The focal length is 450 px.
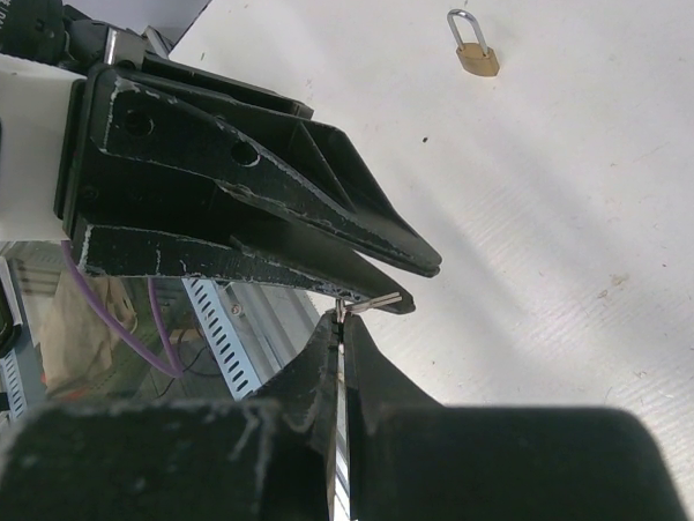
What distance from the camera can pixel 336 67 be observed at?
1.478 ft

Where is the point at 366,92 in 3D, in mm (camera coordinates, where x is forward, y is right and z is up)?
(428, 19, 158)

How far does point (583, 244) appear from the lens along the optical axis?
0.314m

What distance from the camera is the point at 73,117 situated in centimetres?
14.2

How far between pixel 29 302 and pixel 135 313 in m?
0.168

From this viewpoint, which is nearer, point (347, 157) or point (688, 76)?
point (347, 157)

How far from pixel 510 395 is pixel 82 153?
0.298 m

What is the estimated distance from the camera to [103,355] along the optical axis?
0.806m

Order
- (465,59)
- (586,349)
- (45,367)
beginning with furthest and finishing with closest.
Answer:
1. (45,367)
2. (465,59)
3. (586,349)

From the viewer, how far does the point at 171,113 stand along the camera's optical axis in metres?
0.136

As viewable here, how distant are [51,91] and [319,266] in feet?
0.340

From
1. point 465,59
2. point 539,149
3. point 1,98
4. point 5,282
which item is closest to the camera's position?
point 1,98

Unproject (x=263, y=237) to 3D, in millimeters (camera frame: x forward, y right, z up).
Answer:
(176, -32, 9)

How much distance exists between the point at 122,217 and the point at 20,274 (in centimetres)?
72.8

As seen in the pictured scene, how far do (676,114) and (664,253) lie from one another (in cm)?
9.5

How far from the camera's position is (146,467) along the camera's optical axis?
0.031 metres

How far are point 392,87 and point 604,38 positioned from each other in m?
0.171

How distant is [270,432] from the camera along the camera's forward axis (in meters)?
0.033

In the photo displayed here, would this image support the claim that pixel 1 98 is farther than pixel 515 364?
No

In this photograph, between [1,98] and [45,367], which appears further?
[45,367]

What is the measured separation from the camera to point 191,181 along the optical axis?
0.168 metres

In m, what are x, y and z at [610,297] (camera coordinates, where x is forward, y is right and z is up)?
(0.300, 0.177, -0.025)

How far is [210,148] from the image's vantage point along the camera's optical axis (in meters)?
0.145
